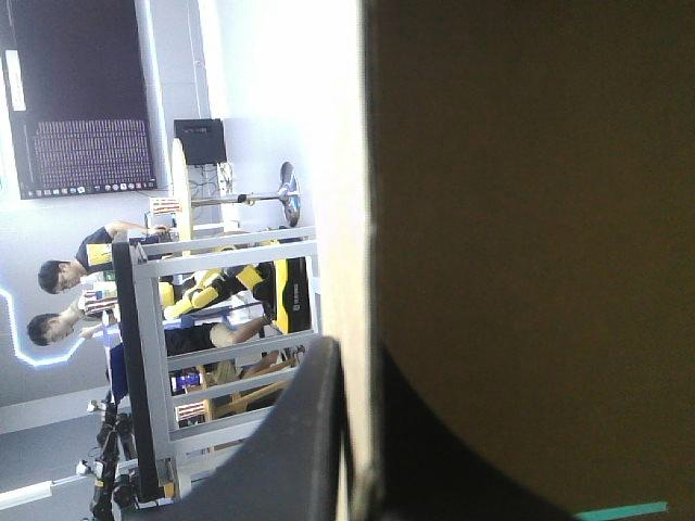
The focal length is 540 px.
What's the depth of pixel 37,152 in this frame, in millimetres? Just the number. 4213
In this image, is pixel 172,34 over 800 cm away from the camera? No.
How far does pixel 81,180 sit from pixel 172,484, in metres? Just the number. 3.296
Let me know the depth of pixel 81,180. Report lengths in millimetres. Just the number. 4312
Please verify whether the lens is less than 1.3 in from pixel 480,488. No.
